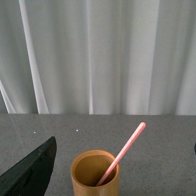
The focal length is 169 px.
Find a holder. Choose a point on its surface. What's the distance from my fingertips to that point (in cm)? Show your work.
Where the fingertips would meet: pixel (121, 141), depth: about 10.0 cm
Holder: pixel (96, 180), depth: about 32.9 cm
Ahead = object depth - fingertip depth = 32.9 - 10.0 = 22.9 cm
Right of the fingertips: about -3.2 cm
Down from the fingertips: about 12.7 cm
Distance = sqrt(ahead^2 + right^2 + down^2) = sqrt(22.9^2 + (-3.2)^2 + 12.7^2) = 26.4 cm
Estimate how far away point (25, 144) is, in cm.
52.3
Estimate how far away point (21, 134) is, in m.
0.566
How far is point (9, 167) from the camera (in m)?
0.446
